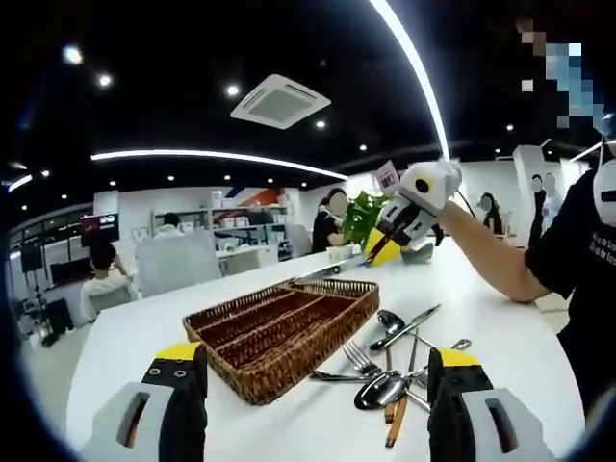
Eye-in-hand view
When you look at this picture and think about how far things are from the camera, which would you say is nearer, point (267, 250) or point (219, 249)? Tell me briefly.
=> Between point (267, 250) and point (219, 249), the one closer to the camera is point (267, 250).
For point (439, 117) and point (422, 354), whose distance to the camera is larger? Tell me briefly.
=> Of point (439, 117) and point (422, 354), the more remote from the camera is point (439, 117).
Which of the two, point (226, 173) or point (172, 348), is further from the camera? Tell me briefly.
=> Of point (226, 173) and point (172, 348), the more remote from the camera is point (226, 173).
How far does point (260, 167) lie from the point of view of this shot? Answer in cm. Tell me briefly.
=> In this image, the depth of point (260, 167) is roughly 456 centimeters.
